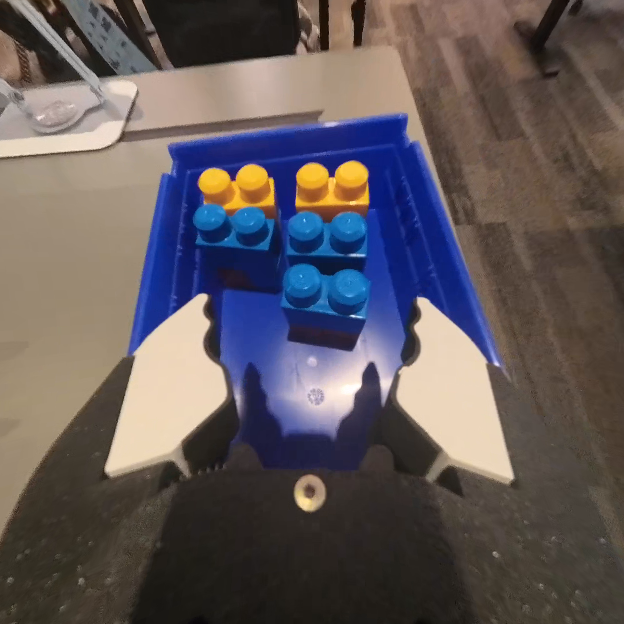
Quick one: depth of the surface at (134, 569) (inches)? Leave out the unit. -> 1.6
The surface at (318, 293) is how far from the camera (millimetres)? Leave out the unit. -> 188
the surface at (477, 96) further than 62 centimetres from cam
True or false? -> True
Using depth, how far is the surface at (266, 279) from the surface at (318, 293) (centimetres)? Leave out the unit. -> 9.1
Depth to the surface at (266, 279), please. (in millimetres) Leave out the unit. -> 262
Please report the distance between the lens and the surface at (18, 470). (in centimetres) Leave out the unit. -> 23.6
